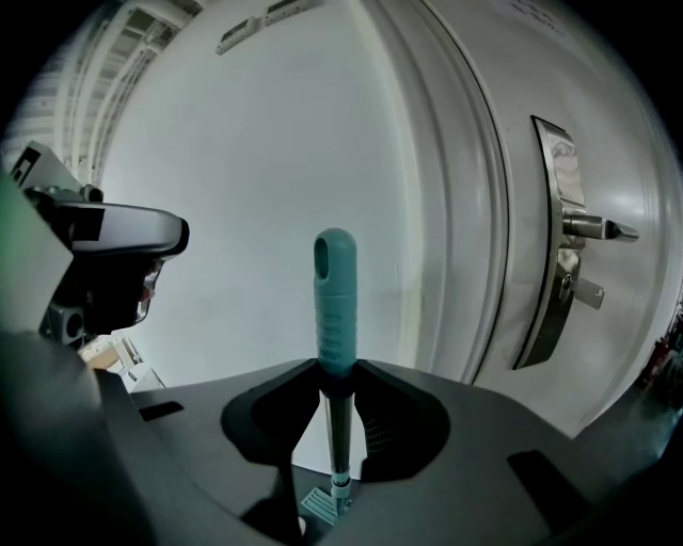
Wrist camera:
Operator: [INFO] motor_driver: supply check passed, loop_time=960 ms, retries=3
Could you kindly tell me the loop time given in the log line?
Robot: The loop time in the log line is 960 ms.
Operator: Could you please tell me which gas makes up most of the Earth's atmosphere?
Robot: Nitrogen makes up most of the Earth's atmosphere.
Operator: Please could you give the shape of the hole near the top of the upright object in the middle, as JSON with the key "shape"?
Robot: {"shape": "oval"}
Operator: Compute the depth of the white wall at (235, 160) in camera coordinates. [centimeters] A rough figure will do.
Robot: 16 cm
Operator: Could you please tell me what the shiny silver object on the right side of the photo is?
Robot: It is a metal door handle mounted on a long plate.
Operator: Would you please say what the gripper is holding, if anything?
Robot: The gripper is holding a long-handled tool with a teal grip and a metal pole.
